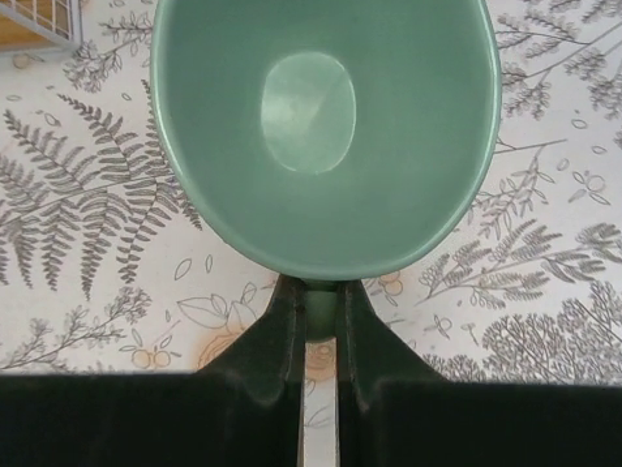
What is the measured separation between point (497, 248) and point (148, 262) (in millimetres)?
169

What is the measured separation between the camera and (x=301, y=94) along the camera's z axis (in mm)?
152

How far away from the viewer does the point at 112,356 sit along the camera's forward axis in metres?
0.259

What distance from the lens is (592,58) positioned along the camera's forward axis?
232 millimetres

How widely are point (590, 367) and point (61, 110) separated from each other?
0.285 meters

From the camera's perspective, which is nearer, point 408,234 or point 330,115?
point 408,234

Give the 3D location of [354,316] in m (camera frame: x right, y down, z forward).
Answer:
(0.009, 0.017, 0.108)

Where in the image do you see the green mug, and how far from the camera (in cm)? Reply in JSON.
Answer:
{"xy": [322, 95], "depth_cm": 15.2}

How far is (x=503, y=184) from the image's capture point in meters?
0.239

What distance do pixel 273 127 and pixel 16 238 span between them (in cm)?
17.8

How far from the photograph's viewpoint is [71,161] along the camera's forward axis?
25.6 centimetres

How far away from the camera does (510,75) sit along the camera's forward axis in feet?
0.774

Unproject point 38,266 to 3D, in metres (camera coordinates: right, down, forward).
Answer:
(-0.136, 0.017, 0.260)

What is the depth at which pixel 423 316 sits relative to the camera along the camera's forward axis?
0.804 ft

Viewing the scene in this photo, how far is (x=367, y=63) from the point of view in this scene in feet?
0.483

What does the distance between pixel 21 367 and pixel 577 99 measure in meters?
0.302

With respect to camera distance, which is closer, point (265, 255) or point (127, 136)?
point (265, 255)
